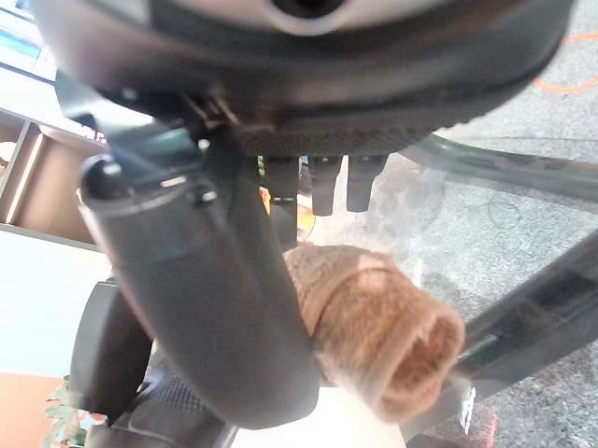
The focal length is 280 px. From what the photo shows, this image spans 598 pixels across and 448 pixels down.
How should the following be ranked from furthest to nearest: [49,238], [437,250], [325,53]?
[49,238]
[437,250]
[325,53]

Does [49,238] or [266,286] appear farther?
[49,238]

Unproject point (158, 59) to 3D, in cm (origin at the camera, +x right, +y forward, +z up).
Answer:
(-2.4, 4.8, 2.9)

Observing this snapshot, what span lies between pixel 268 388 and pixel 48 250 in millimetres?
1583

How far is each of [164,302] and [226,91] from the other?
0.05 m

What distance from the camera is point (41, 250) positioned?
1226mm

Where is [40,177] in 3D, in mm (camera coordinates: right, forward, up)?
(-1226, 1332, 248)

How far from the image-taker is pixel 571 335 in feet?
0.58

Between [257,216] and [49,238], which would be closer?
[257,216]

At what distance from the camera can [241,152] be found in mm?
68

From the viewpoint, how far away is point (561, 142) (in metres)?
0.49

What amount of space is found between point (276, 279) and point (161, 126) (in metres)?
0.05

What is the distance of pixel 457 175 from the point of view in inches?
25.39

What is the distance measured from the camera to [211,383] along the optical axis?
8.4 centimetres

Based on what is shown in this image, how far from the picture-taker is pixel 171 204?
0.185 ft

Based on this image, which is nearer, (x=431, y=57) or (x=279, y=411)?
(x=431, y=57)

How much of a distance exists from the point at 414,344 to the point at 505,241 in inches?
20.63

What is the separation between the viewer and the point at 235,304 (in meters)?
0.07

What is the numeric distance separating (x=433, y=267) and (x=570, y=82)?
42.4 centimetres

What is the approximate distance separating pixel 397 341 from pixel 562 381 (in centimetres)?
45.6

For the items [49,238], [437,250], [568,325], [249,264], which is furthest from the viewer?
[49,238]

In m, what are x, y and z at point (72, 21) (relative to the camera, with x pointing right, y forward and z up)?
(-0.035, 0.043, 0.033)

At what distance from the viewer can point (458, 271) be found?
0.56 metres
